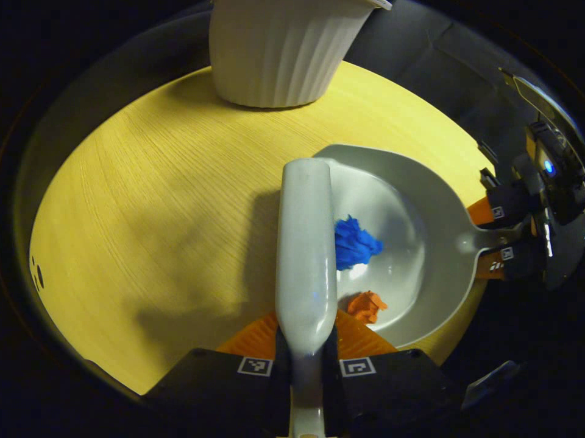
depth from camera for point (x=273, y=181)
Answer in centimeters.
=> 19.9 cm.
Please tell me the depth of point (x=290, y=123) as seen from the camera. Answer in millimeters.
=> 231 mm.
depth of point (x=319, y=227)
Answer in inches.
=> 4.7 in.
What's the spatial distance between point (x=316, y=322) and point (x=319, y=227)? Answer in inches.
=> 2.5 in.
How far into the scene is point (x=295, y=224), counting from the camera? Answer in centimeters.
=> 12.2 cm.
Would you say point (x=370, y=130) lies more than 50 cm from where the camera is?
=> No.
